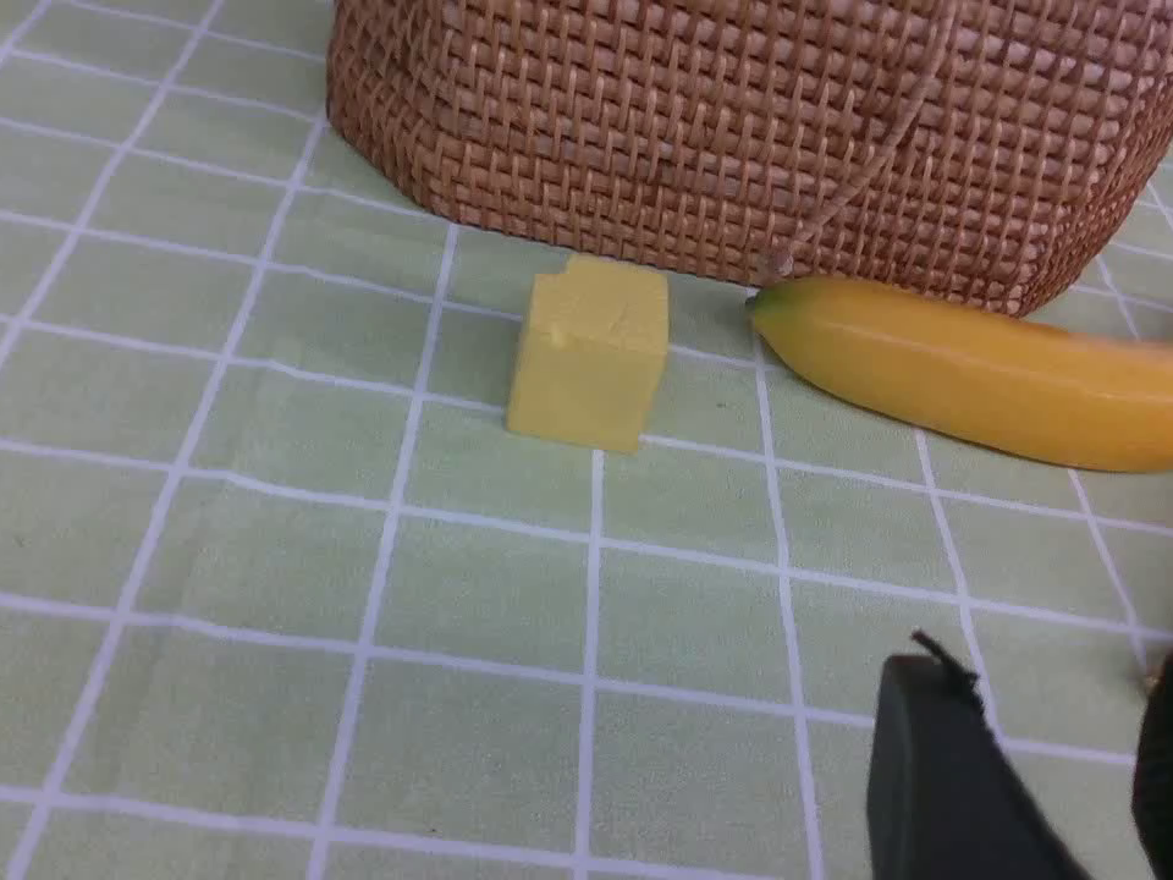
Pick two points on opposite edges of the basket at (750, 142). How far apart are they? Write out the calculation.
Actual size: about 24.4 cm
Opposite edges: (367, 157), (1161, 157)
Size in the image = 1161 - 367 = 794 px
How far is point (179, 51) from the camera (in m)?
0.369
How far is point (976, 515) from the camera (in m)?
0.318
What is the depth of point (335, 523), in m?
0.248
